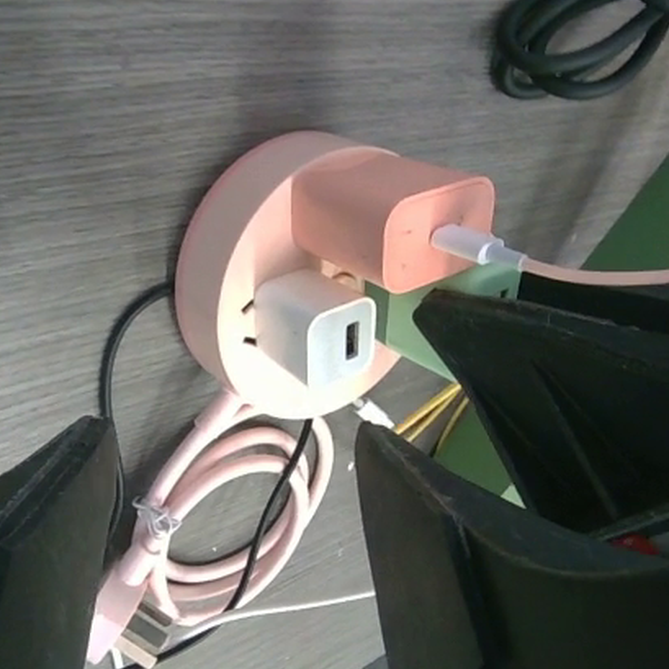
### Is the gripper lined up with the white adapter at pixel (x=314, y=321) to within 3.7 centimetres?
Yes.

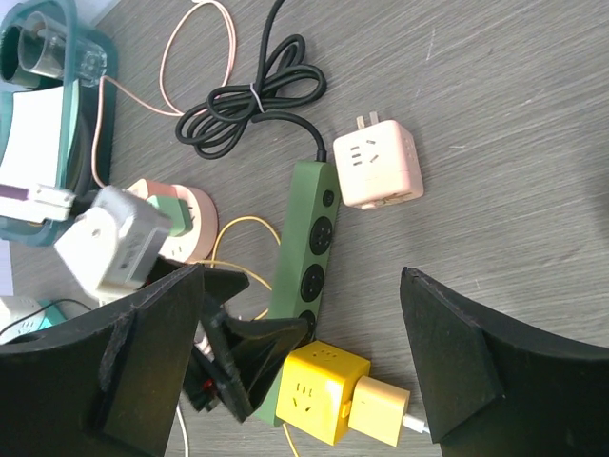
### Is the gripper lined up with the white adapter at pixel (x=377, y=161) to within 4 centimetres?
No.

